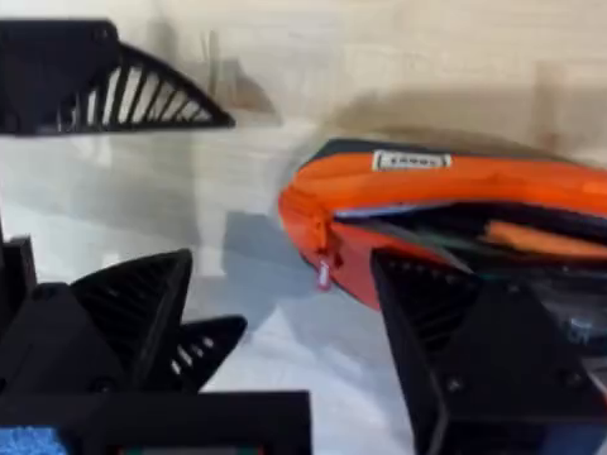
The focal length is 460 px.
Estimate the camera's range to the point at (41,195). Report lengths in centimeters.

about 32.4 cm

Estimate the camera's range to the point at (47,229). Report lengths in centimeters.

about 32.7 cm

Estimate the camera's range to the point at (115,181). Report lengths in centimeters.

about 31.1 cm

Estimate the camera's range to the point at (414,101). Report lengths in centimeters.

about 26.7 cm

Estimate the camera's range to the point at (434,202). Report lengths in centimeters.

about 20.7 cm

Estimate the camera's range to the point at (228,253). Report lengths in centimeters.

about 30.3 cm

